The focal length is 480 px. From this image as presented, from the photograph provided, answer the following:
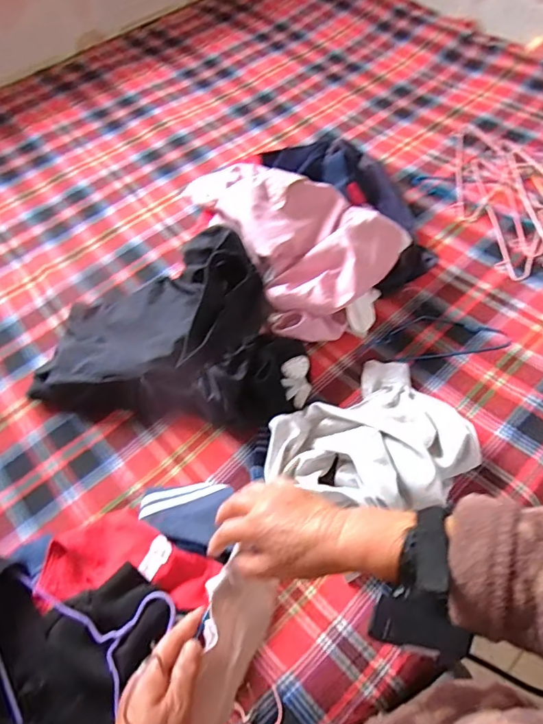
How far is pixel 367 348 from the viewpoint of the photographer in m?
0.906

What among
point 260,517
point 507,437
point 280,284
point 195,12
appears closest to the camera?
point 260,517

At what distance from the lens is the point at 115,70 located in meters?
1.482

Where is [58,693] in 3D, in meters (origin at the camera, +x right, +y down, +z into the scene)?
(-0.255, 0.397, 0.578)

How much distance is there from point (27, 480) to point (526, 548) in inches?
29.71

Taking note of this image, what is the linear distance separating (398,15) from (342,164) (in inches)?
33.55

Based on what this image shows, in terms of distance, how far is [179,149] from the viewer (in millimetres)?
1259

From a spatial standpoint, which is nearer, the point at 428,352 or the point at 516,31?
the point at 428,352

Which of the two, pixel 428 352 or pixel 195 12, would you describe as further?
pixel 195 12

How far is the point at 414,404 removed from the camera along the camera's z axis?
0.803 metres

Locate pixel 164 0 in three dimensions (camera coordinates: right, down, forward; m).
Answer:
(-0.376, -1.276, 1.702)

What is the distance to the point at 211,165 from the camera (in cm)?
123.8

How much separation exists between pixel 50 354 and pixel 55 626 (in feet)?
1.644

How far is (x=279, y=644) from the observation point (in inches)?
25.60

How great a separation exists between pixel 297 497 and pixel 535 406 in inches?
22.25

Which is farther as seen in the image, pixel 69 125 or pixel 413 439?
pixel 69 125

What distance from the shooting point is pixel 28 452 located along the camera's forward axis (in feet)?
2.719

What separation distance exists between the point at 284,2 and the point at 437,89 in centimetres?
70.1

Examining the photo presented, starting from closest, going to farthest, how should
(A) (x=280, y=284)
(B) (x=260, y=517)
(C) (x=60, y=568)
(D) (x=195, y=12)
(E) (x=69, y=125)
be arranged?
(B) (x=260, y=517) < (C) (x=60, y=568) < (A) (x=280, y=284) < (E) (x=69, y=125) < (D) (x=195, y=12)

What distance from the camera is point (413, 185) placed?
1.144 m

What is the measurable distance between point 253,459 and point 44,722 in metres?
0.424

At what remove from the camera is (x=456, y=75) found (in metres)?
1.377

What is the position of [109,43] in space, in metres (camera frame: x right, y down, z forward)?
(-0.525, -1.030, 1.561)
